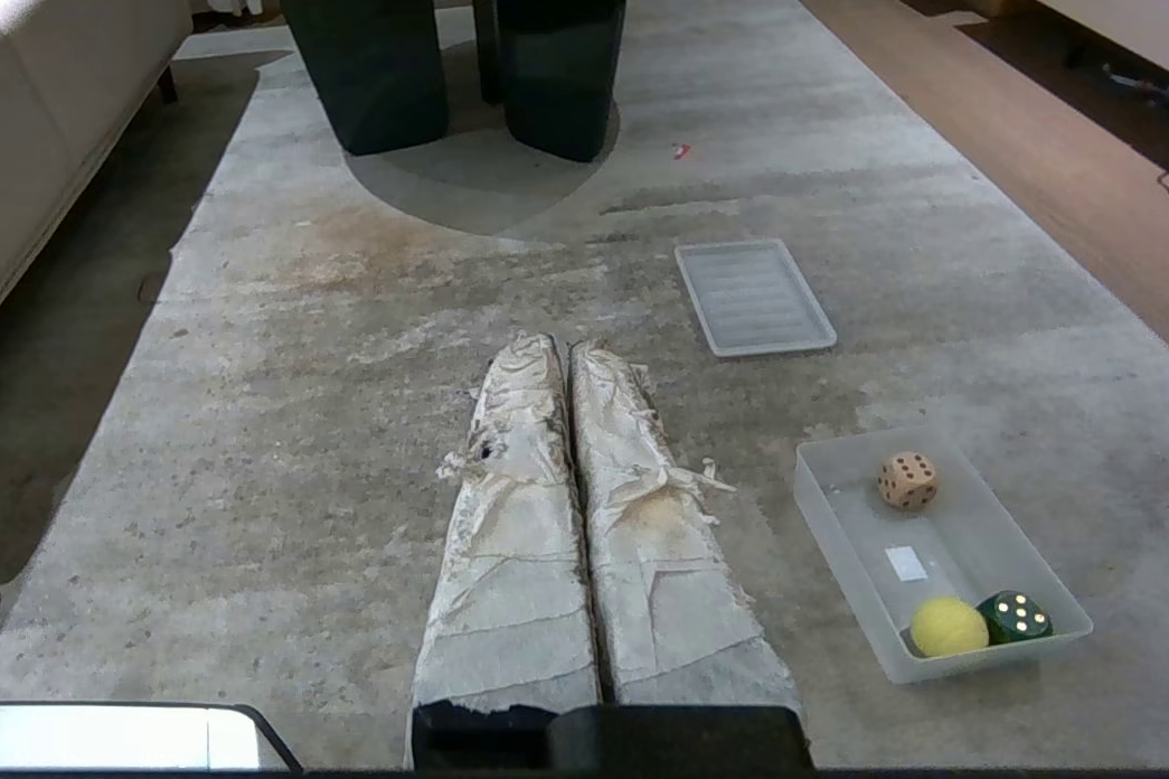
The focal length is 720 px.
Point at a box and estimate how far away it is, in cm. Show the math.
Pixel: (968, 538)
Opposite edges: (843, 593), (1005, 509)
Size in pixels = √((1005 - 843)² + (593 - 509)²) = 182 px
Real size ≈ 19.6 cm
Depth = focal length × real size / size in pixels = 720 × 19.6 / 182 = 77.5 cm
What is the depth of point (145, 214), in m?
1.484
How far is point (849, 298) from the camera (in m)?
1.117
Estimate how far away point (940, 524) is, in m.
0.824
